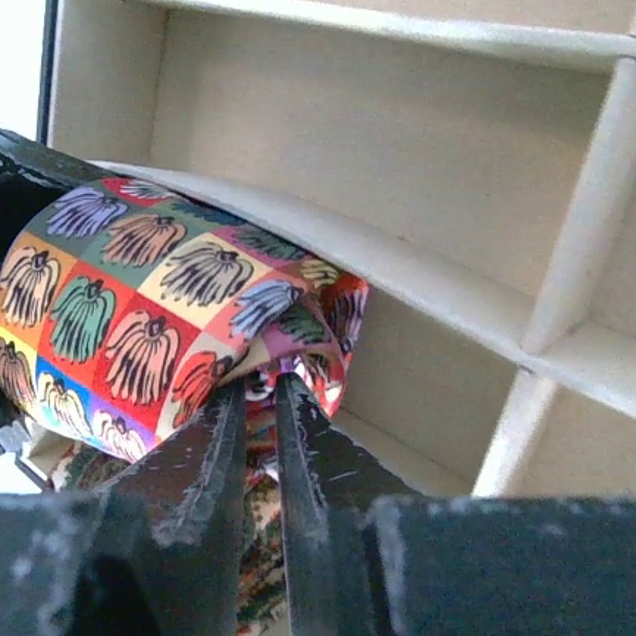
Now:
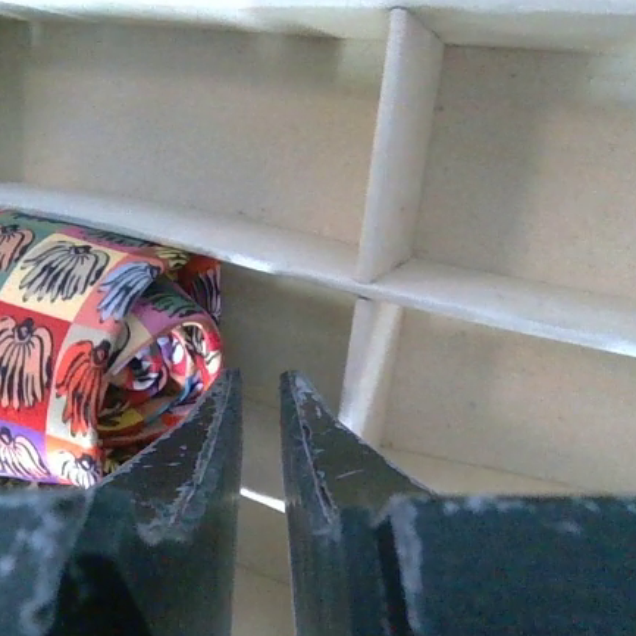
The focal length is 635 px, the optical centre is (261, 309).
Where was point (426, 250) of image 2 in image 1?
[608, 316]
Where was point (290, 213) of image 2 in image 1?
[458, 249]
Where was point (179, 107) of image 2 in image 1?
[356, 121]
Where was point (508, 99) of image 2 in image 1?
out of view
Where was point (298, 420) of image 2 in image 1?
on the gripper
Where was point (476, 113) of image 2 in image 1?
out of view
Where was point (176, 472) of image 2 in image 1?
on the gripper
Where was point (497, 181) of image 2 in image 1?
out of view
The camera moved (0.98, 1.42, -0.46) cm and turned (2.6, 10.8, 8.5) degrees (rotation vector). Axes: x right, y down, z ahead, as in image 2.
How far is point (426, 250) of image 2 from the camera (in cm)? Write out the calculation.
Same point in image 1: (608, 316)
Lens distortion: small
With the camera's turn undone = (608, 316) rotated by (-2.6, -10.8, -8.5) degrees = (465, 304)
Parallax in y = 304 − 250 = 54 px
Pixels from centre = 304 − 309 = -5 px
Depth = (focal length × move down − pixels from centre × move ahead) ÷ parallax = (635 × 1.42 − (-5) × (-0.46)) ÷ 54 = (901.7 − 2.3) ÷ 54 = 899.4 ÷ 54 = 16.7 cm
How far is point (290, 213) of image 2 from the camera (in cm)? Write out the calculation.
Same point in image 1: (458, 249)
Lens distortion: small
With the camera's turn undone = (458, 249) rotated by (-2.6, -10.8, -8.5) degrees = (324, 261)
Parallax in y = 261 − 213 = 48 px
Pixels from centre = 261 − 309 = -48 px
Depth = (focal length × move down − pixels from centre × move ahead) ÷ parallax = (635 × 1.42 − (-48) × (-0.46)) ÷ 48 = (901.7 − 22.08) ÷ 48 = 879.62 ÷ 48 = 18.3 cm
